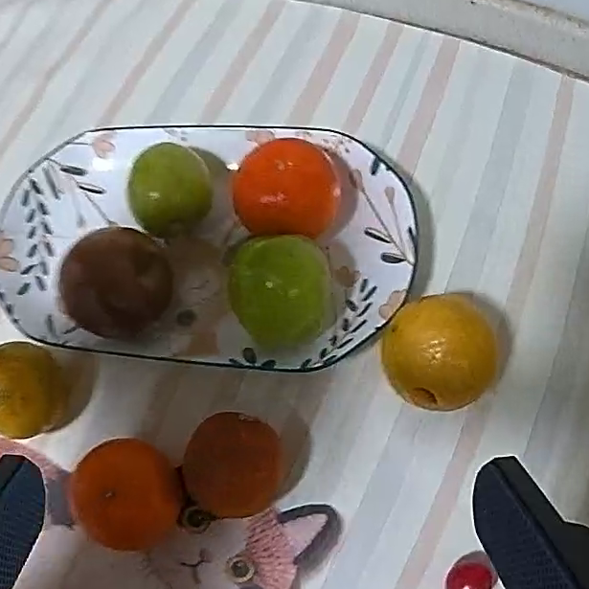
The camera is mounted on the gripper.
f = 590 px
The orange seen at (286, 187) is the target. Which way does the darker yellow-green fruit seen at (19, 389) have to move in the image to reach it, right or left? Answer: Right.
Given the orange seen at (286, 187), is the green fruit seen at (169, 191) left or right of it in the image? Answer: Left.
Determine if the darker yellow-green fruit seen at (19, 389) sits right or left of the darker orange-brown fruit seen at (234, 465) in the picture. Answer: Left.
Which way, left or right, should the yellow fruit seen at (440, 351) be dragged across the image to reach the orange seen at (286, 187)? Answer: Left.
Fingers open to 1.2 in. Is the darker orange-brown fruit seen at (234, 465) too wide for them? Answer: Yes.
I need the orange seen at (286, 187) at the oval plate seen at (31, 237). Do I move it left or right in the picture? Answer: Left.
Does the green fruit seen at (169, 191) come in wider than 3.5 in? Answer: No.
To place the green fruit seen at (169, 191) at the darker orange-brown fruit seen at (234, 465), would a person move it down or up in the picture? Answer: Down.
